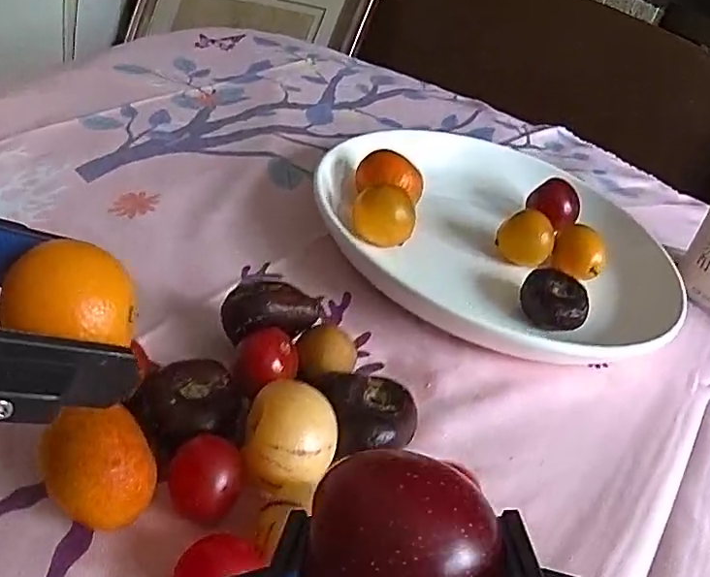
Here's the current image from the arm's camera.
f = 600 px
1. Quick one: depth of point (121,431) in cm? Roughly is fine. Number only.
19
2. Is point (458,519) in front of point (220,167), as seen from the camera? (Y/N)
Y
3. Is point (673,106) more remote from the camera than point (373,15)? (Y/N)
N
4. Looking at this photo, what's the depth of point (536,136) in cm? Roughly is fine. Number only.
60
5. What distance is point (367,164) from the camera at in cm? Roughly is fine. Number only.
38
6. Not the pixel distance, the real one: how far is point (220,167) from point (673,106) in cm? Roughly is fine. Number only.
96
